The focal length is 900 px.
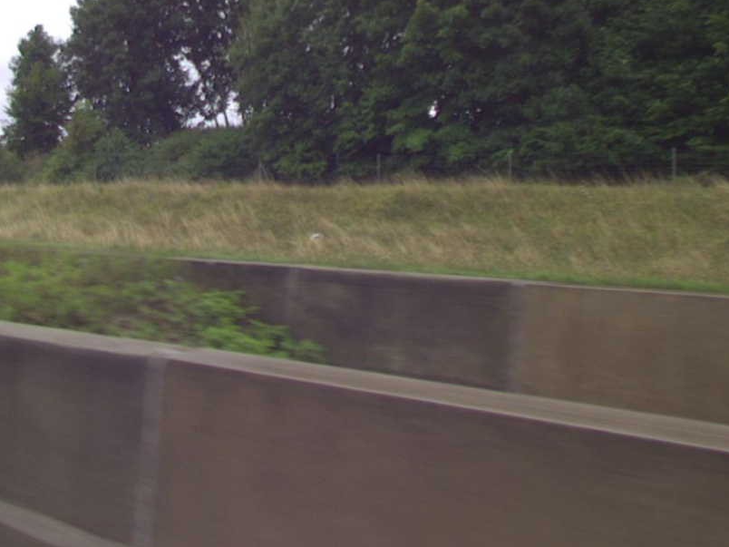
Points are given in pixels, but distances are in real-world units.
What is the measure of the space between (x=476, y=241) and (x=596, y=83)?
45.3 ft

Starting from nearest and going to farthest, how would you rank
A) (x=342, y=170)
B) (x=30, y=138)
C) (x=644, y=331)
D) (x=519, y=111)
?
(x=644, y=331), (x=519, y=111), (x=342, y=170), (x=30, y=138)

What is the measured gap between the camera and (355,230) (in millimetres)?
30142

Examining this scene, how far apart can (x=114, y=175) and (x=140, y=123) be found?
6.58 metres

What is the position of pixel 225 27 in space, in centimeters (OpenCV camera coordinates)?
(-918, -1594, 5888)

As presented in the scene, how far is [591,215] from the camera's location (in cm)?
2771

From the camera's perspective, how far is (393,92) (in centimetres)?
4247

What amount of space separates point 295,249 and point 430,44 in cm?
1762

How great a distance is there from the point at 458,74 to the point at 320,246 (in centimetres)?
1393

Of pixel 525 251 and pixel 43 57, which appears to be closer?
pixel 525 251

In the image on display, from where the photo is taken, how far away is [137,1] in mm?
61589

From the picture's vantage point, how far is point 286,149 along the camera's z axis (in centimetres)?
4499

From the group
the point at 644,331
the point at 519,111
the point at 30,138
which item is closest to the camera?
the point at 644,331

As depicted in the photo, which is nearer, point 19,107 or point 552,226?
point 552,226

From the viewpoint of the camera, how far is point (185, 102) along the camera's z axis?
2415 inches

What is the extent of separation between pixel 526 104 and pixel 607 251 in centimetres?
1518

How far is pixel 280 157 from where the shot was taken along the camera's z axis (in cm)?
4534

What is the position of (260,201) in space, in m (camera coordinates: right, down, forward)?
(-3.97, -2.64, 34.46)

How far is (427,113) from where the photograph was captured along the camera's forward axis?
4180 cm

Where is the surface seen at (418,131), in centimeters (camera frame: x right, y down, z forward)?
(243, -648, 4303)

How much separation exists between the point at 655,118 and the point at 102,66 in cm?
3685

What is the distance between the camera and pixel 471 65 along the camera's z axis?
40332mm

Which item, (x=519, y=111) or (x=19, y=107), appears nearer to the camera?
(x=519, y=111)
